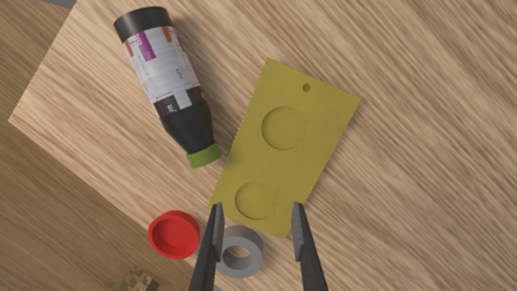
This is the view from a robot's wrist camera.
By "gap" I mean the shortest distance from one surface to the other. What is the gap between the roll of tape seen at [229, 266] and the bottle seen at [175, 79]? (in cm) 8.5
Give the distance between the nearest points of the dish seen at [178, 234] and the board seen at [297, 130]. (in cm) 2.4
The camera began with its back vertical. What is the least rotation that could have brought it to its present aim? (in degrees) 72
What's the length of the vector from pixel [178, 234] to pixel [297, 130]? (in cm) 17.9
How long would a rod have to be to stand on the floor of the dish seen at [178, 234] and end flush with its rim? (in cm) 1.2
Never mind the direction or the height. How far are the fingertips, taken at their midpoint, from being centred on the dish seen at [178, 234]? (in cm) 15.1
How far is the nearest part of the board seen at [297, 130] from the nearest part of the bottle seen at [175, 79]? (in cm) 0.8
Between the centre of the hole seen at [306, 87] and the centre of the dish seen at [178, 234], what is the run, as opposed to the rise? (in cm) 20.8
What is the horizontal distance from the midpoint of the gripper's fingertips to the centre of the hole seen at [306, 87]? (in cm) 5.8
